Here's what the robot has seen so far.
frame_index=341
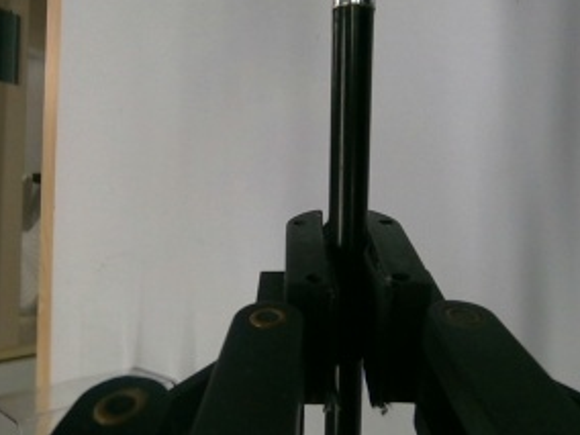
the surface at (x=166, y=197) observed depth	28.3cm.
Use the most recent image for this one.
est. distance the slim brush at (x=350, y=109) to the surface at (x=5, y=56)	158.9cm.
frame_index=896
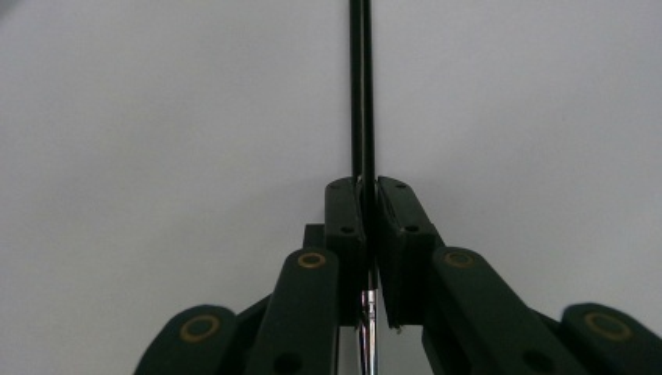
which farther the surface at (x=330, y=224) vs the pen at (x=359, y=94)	The pen at (x=359, y=94).
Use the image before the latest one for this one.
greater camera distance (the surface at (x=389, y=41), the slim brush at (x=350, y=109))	The surface at (x=389, y=41).
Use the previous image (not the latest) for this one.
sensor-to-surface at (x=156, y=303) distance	28.7cm.
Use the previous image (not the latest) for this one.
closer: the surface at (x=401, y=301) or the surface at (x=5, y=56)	The surface at (x=401, y=301).
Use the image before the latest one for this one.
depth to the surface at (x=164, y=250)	28.3cm.
